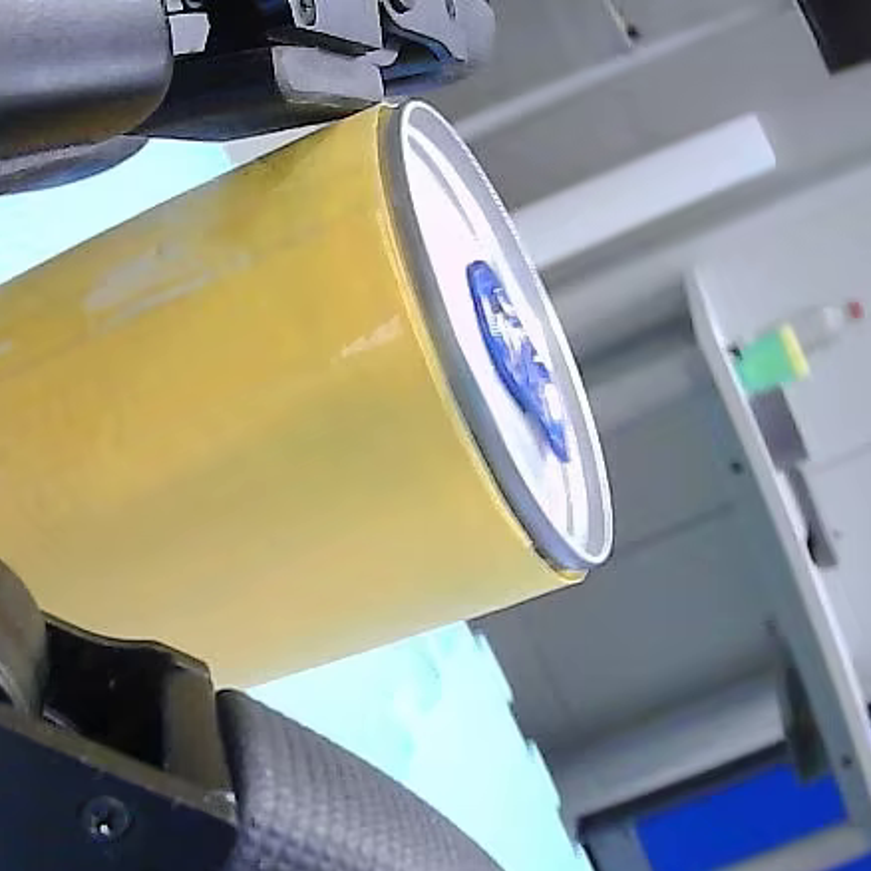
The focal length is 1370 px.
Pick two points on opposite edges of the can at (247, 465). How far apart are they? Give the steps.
True size ≈ 4.6 cm
Endpoints: (133, 222), (337, 656)
Size in the image = √((337 - 133)² + (656 - 222)²) = 480 px
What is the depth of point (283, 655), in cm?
13.0
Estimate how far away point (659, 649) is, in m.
2.052
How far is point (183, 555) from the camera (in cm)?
12.0
